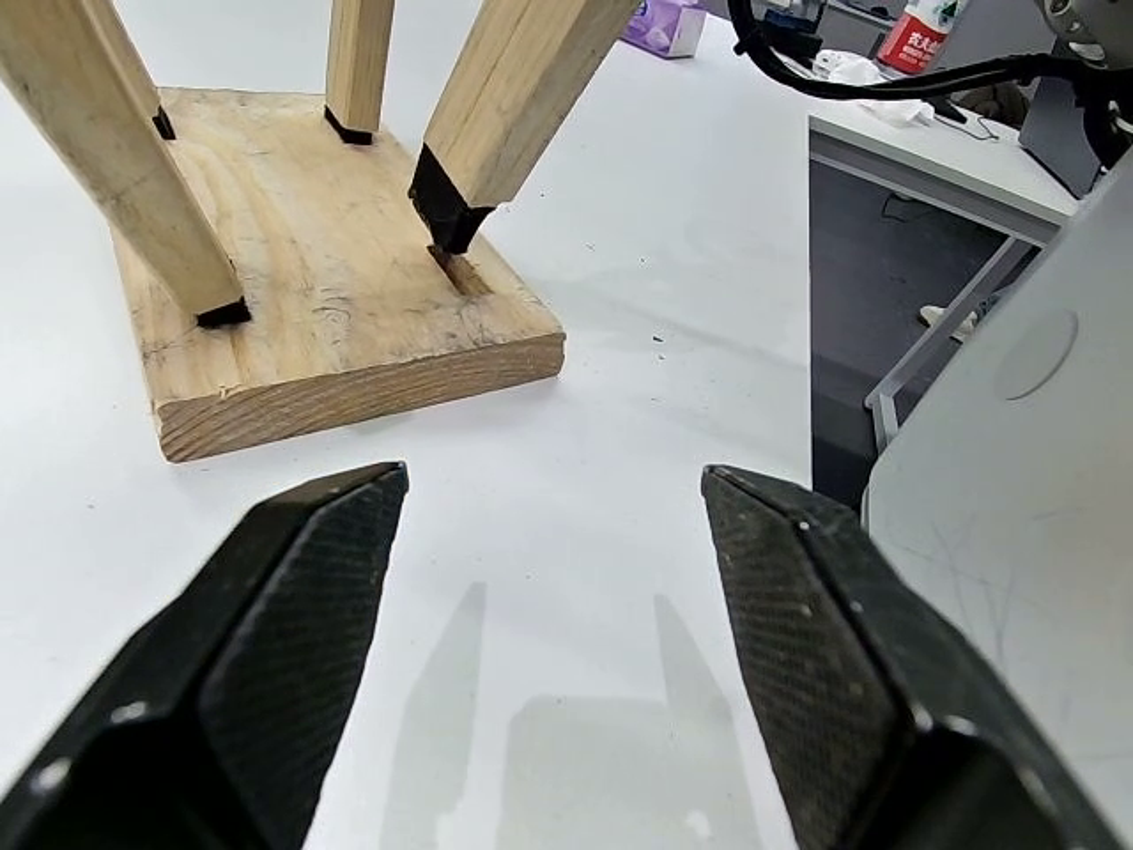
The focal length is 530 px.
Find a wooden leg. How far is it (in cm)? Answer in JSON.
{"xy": [533, 54], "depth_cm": 15.1}
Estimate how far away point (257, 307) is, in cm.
18.0
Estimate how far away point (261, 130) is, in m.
0.264
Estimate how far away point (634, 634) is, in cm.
16.0
